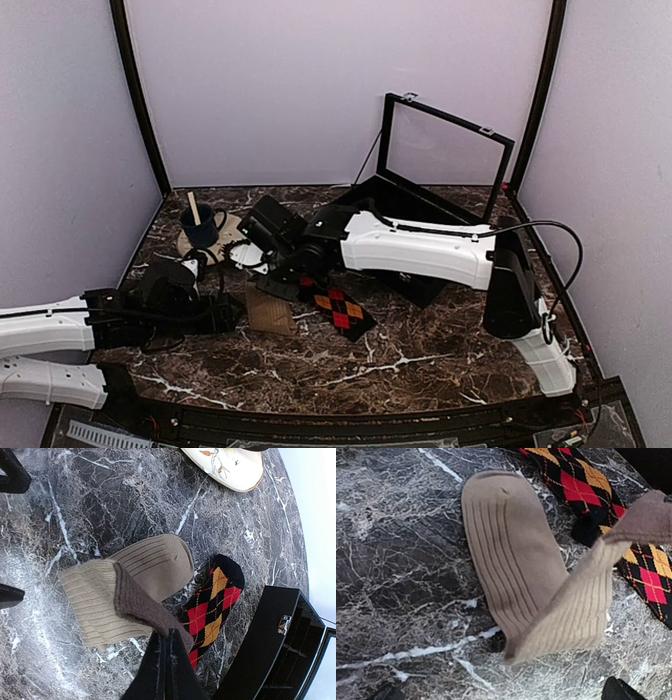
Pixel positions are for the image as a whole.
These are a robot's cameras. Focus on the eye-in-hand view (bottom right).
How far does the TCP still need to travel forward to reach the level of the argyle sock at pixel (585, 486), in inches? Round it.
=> about 8 inches
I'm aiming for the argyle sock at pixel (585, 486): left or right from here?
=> right
